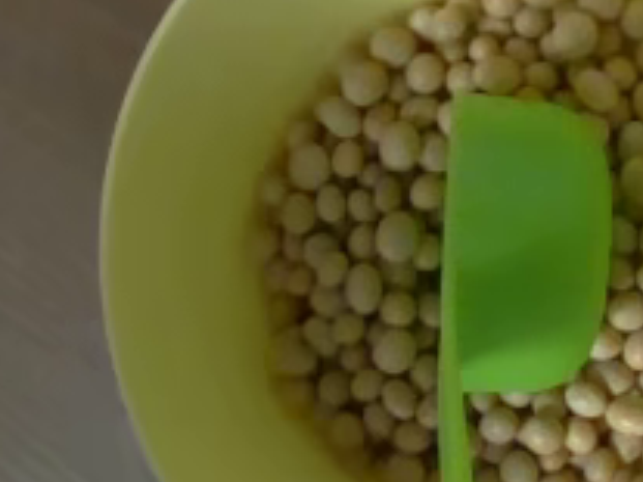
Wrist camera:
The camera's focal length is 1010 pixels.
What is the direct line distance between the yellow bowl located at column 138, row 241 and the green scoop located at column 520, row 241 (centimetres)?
The actual distance between the yellow bowl located at column 138, row 241 and the green scoop located at column 520, row 241 is close to 6.4 centimetres.
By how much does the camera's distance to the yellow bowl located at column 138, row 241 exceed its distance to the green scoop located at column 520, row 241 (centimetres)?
Behind the green scoop located at column 520, row 241, at a greater camera distance, sits the yellow bowl located at column 138, row 241, by 2.8 centimetres.
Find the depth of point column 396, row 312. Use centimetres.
Point column 396, row 312 has a depth from the camera of 17.3 centimetres.
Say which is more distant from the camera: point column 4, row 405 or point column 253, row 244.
Between point column 4, row 405 and point column 253, row 244, the object deeper in the scene is point column 4, row 405.
